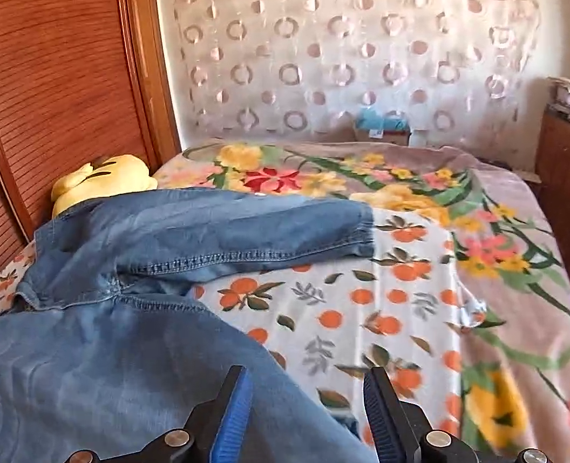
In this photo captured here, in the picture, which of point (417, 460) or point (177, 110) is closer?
point (417, 460)

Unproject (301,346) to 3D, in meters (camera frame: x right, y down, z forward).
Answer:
(0.012, 0.089, 0.250)

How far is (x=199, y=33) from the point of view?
1.853 meters

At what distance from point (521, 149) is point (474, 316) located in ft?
5.388

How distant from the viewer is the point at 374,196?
3.239ft

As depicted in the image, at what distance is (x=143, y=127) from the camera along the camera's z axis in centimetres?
127.7

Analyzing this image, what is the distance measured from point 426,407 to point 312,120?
6.495 ft

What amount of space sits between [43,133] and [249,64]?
55.10 inches

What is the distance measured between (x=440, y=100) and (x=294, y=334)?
1.878 m

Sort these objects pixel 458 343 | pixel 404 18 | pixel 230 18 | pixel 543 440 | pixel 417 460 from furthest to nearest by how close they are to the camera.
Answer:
pixel 230 18
pixel 404 18
pixel 543 440
pixel 458 343
pixel 417 460

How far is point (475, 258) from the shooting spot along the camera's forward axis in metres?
0.722

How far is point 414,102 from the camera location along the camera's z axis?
1757 mm

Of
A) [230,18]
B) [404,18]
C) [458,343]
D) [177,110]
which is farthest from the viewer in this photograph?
[177,110]

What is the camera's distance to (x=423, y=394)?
8.08 inches

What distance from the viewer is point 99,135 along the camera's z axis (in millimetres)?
1057

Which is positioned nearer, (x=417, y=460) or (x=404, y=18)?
(x=417, y=460)

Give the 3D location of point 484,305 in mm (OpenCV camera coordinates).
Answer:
(403, 135, 581)

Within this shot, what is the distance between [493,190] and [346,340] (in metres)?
1.039

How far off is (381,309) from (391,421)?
0.692 ft

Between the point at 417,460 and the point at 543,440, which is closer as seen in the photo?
the point at 417,460

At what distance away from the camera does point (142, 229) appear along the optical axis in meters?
0.341

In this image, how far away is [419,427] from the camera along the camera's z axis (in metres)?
0.071

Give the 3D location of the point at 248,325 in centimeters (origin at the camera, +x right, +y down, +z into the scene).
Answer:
(-3.1, 7.7, 27.0)
